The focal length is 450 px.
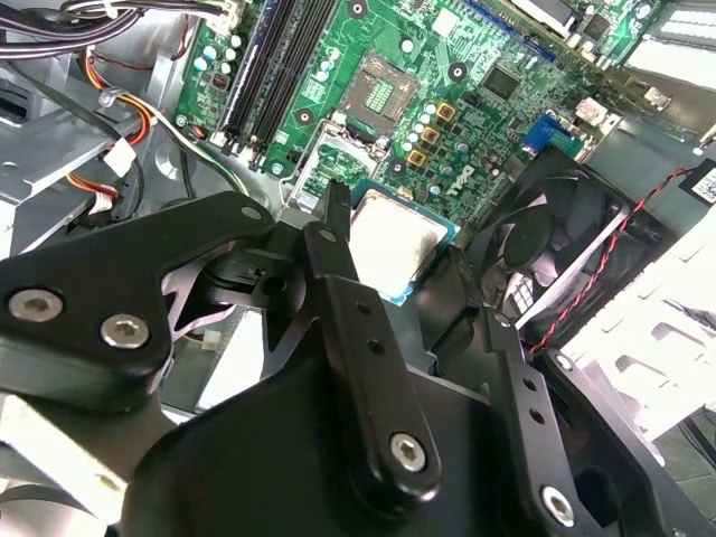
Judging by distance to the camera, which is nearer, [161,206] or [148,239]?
[148,239]

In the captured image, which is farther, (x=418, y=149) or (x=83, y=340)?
(x=418, y=149)

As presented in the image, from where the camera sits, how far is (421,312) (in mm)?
154

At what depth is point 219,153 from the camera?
32.1 centimetres

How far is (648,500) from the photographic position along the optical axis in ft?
0.28

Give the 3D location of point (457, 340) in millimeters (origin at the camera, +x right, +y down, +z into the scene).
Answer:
(29, 22, 129)

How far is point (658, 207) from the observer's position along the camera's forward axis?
0.20m

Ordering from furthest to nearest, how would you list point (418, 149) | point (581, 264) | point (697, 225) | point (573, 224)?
1. point (418, 149)
2. point (573, 224)
3. point (581, 264)
4. point (697, 225)

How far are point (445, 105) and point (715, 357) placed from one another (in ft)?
1.31

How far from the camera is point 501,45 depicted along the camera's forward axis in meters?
0.28

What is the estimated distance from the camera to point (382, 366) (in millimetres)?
78

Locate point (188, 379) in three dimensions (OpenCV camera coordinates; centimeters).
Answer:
(-10.1, 6.9, 26.6)

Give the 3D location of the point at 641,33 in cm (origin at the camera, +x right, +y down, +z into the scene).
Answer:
(18.0, -14.6, 27.6)

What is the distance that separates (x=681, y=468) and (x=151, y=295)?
2.64 meters

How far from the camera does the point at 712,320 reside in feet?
1.34

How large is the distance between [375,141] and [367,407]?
268 mm

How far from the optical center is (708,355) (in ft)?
1.43

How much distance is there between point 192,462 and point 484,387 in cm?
6.6

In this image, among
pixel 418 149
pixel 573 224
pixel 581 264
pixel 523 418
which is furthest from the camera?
pixel 418 149

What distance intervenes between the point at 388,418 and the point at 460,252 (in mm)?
95

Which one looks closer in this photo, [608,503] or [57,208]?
[608,503]

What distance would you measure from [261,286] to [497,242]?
0.21m

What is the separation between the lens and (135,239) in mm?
84
